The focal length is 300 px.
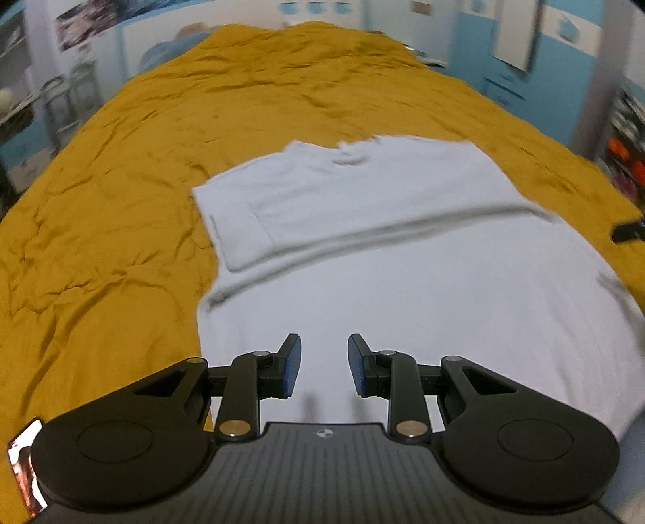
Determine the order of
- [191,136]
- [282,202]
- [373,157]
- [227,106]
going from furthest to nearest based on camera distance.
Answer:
[227,106] > [191,136] > [373,157] > [282,202]

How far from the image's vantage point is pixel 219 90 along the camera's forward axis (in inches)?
34.28

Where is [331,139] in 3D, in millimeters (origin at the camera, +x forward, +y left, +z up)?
(537, -17, 249)

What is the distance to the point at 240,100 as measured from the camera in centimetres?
75.0

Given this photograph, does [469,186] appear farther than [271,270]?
Yes

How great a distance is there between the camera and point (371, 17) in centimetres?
150.3

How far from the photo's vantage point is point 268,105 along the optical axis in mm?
697

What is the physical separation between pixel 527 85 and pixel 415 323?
6.681 feet

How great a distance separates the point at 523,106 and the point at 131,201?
2147 mm

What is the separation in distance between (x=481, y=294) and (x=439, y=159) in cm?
32.2

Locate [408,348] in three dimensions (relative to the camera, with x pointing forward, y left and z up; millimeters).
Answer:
(225, -67, -61)

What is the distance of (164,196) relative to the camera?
1.355ft

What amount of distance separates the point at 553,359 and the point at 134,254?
0.47m

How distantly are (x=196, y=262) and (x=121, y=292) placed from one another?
98 millimetres

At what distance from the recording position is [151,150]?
54.5 cm

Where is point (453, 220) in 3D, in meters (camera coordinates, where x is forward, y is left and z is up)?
(0.353, -0.165, 0.063)

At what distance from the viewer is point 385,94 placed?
73.6 cm

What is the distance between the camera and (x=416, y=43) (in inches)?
67.54

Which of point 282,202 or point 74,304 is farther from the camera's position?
point 282,202

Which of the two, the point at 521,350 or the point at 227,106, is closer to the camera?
the point at 521,350

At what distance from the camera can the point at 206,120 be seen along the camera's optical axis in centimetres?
64.3

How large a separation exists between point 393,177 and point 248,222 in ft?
0.76

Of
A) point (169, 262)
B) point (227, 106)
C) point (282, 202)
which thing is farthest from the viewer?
point (227, 106)
